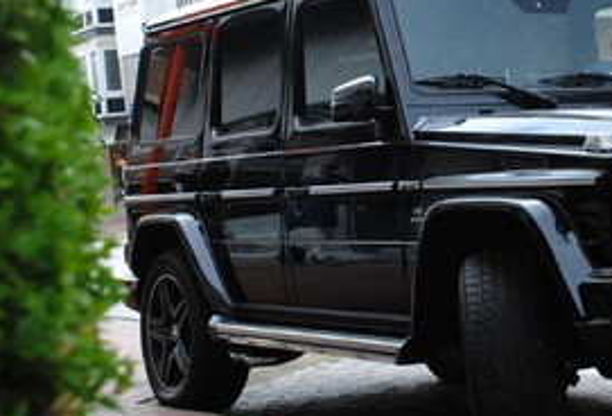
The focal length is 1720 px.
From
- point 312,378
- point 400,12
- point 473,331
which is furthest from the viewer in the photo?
point 312,378

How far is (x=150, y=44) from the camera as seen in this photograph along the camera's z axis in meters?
10.2

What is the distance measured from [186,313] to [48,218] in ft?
21.9

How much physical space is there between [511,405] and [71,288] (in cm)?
391

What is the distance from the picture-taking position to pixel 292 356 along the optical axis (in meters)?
8.38

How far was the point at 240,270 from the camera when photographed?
8.87 metres

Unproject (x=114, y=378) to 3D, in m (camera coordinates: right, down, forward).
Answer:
(-0.33, 0.30, 3.03)

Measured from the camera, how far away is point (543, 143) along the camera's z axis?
21.8 ft

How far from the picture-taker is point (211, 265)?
905cm

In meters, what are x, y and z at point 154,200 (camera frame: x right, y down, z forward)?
(-0.85, -0.05, 9.73)

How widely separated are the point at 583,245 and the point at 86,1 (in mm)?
62896

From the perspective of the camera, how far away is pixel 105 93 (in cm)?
7053

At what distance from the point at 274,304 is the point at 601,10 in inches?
84.6

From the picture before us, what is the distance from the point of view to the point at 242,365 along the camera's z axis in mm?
9464

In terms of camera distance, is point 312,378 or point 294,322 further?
point 312,378

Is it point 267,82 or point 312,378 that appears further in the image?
point 312,378

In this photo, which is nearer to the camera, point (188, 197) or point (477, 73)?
point (477, 73)

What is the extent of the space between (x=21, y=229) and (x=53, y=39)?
0.37 meters

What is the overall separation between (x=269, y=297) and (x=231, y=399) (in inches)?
45.8

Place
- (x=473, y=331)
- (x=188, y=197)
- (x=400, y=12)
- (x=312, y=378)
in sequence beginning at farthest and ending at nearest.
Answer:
(x=312, y=378), (x=188, y=197), (x=400, y=12), (x=473, y=331)

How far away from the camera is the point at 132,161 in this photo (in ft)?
33.5

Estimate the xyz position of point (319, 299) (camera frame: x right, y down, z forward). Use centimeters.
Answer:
(6, 43, 810)
